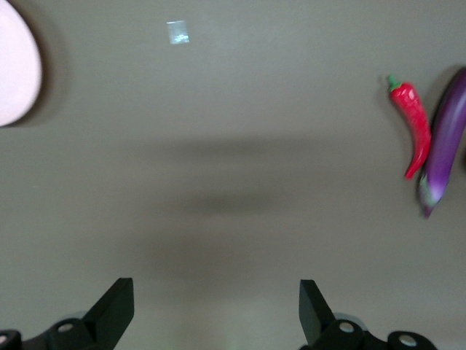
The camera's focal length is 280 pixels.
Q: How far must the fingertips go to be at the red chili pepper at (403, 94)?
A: About 41 centimetres.
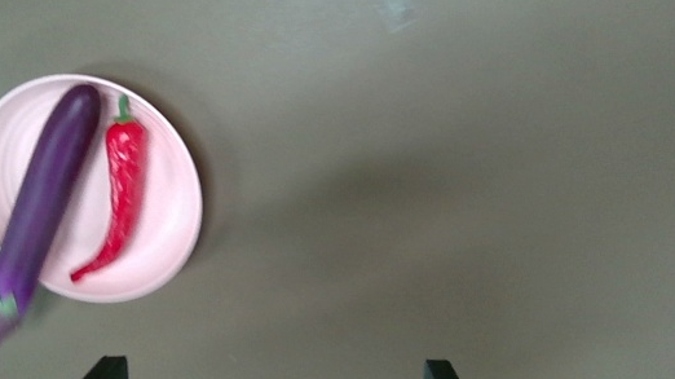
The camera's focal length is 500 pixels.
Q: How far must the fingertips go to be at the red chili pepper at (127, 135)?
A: About 30 centimetres.
